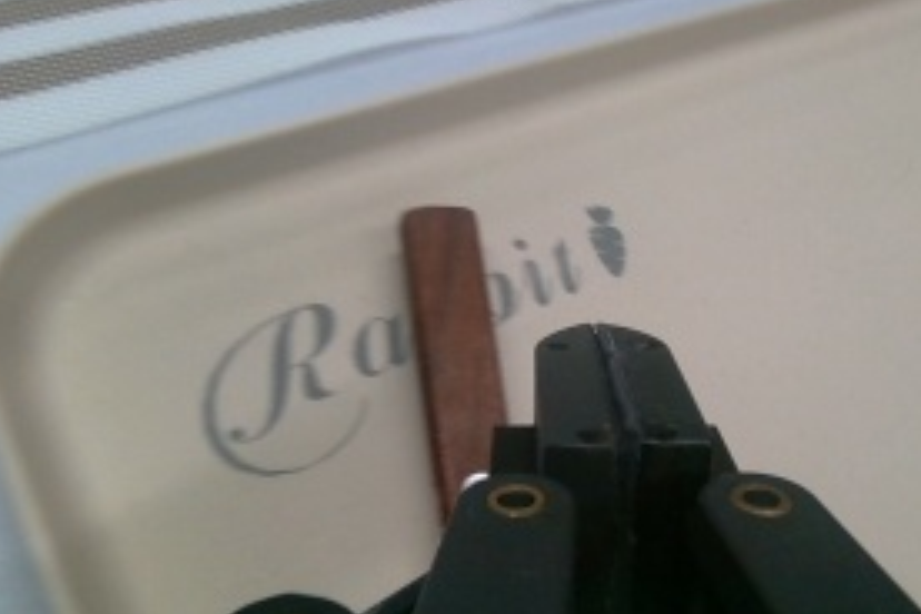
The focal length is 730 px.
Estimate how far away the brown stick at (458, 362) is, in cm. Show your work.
Real size: about 1.6 cm
Edges: (420, 368), (499, 356)
Apparent size = sqrt((499 - 420)^2 + (368 - 356)^2) = 80 px
Depth = focal length * real size / apparent size = 730 * 1.6 / 80 = 14.6 cm
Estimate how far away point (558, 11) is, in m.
0.212
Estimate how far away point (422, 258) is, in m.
0.150
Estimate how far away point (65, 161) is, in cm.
15.4
